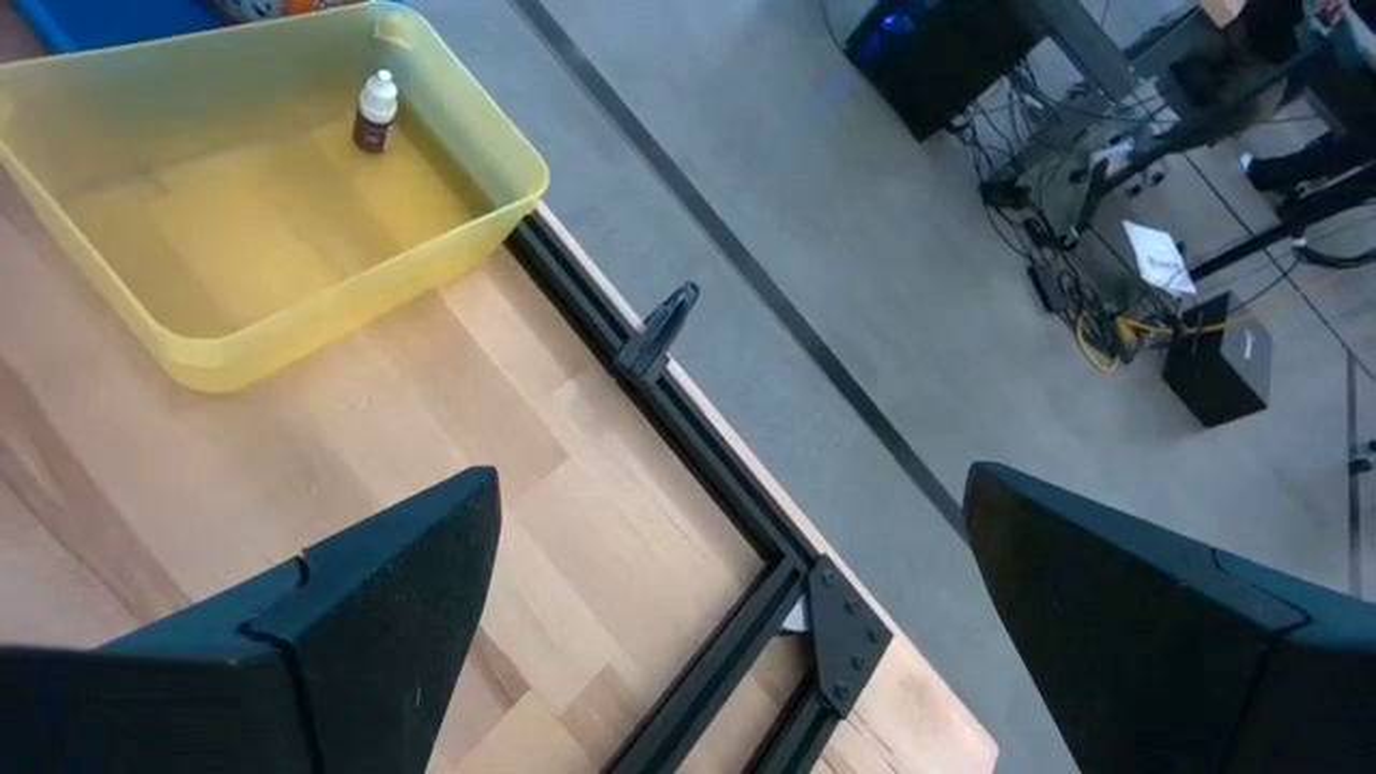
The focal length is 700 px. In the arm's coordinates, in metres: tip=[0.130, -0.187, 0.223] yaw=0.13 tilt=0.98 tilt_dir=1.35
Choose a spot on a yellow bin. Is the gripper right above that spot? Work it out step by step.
Yellow bin: at (261, 216)
Spot straight below the gripper: (450, 679)
Gap right in the picture ≈ -0.125 m
Gap up in the picture ≈ 0.197 m
Picture right, in the arm's axes = (cos(yaw), sin(yaw)) = (cos(0.13), sin(0.13)) = (0.992, 0.130)
Picture up, in the arm's axes = (-sin(yaw), cos(yaw)) = (-0.130, 0.992)
Move = gap right · picture right + gap up · picture up = -0.125 · (0.992, 0.130) + 0.197 · (-0.130, 0.992) = (-0.150, 0.179) m
Target = tip + move = (0.130, -0.187) + (-0.150, 0.179) = (-0.020, -0.008) m
Distance to move = √((-0.150)² + 0.179²) = 0.234 m
Lined up (within 0.02 m)? 0.234 ≥ 0.02, so no
